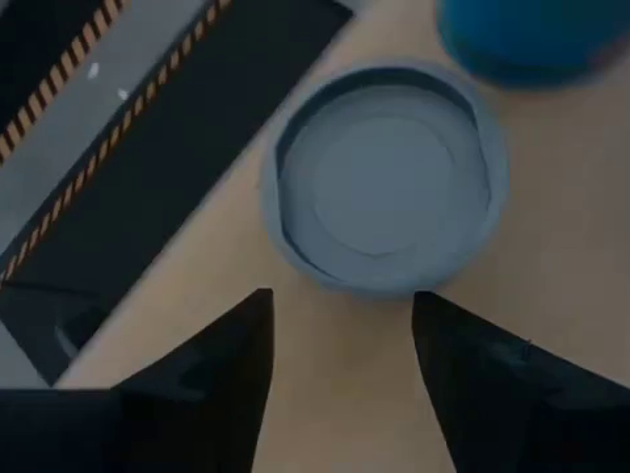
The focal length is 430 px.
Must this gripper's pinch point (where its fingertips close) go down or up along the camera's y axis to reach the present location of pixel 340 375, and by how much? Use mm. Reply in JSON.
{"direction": "down", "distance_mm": 24}

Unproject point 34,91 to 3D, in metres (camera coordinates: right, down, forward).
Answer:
(-1.024, -0.530, 1.538)

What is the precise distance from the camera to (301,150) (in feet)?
0.377

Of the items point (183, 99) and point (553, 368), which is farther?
point (183, 99)

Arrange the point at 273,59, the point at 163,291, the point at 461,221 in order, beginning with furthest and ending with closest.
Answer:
the point at 273,59
the point at 163,291
the point at 461,221

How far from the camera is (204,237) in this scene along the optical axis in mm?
153

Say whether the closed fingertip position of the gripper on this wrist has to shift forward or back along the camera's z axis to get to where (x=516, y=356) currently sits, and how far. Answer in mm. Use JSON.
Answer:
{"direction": "back", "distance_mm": 39}

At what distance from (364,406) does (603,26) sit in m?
0.124

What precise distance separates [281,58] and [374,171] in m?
1.170

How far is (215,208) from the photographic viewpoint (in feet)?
0.505

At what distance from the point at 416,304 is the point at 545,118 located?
7.5cm

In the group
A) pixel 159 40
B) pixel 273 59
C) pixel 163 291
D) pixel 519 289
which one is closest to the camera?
pixel 519 289

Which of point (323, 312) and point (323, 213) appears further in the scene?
point (323, 312)

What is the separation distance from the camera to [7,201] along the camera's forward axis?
1483mm

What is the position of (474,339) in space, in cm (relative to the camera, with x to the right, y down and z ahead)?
(2.9, 1.9, 7.8)

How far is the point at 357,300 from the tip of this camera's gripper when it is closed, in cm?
2.8

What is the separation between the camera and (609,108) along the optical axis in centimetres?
12.7

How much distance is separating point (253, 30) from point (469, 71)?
123.2cm

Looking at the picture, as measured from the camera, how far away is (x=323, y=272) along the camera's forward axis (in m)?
0.104

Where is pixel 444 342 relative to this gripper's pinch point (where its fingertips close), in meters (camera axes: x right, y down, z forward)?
(0.017, 0.002, -0.021)

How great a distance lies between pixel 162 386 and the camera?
0.058 metres

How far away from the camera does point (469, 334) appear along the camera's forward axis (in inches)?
3.15

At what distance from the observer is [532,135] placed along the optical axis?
13.2cm

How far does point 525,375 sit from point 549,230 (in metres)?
0.076

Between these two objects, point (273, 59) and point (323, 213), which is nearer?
point (323, 213)

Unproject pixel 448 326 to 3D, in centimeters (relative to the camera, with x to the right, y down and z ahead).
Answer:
(2.7, 1.8, 8.6)
